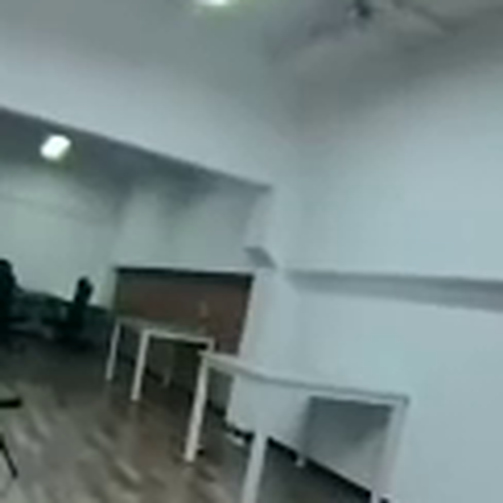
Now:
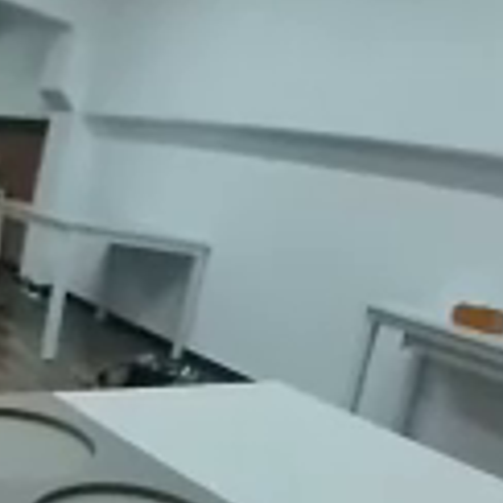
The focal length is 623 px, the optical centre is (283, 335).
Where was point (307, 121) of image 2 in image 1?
[498, 270]
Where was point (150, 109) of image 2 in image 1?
[346, 263]
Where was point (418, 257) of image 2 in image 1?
out of view
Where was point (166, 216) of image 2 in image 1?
[365, 368]
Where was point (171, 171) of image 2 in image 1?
[368, 323]
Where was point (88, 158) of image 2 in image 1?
[290, 312]
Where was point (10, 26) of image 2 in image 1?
[216, 190]
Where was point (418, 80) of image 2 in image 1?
out of view
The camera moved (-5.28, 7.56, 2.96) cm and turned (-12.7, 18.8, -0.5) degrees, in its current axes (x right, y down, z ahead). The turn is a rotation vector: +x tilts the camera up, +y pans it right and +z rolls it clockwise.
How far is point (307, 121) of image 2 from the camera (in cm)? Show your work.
Same point in image 1: (498, 270)
Lens distortion: too large to triangulate
Depth by eye ≈ 312.4 cm
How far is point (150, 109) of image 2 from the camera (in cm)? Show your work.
Same point in image 1: (346, 263)
Lens distortion: too large to triangulate
Depth by eye ≈ 391.0 cm
